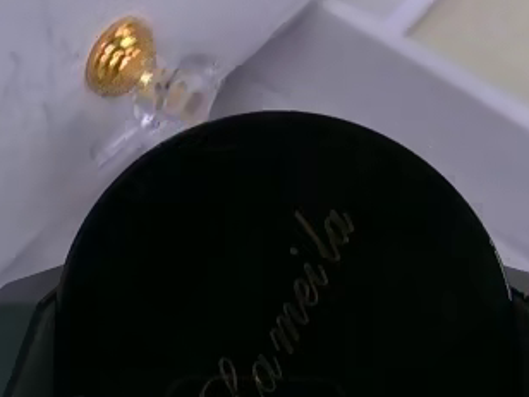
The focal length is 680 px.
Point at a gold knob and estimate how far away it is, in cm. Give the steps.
Position in the image: (122, 66)
Endpoints: (121, 19), (121, 95)
Size in pixels = 95 − 19 = 76 px
Actual size ≈ 1.3 cm
Depth = focal length × actual size ÷ size in pixels = 680 × 1.3 ÷ 76 = 11.6 cm
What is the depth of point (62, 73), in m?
0.105
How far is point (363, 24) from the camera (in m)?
0.164
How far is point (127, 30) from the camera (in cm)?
11.0
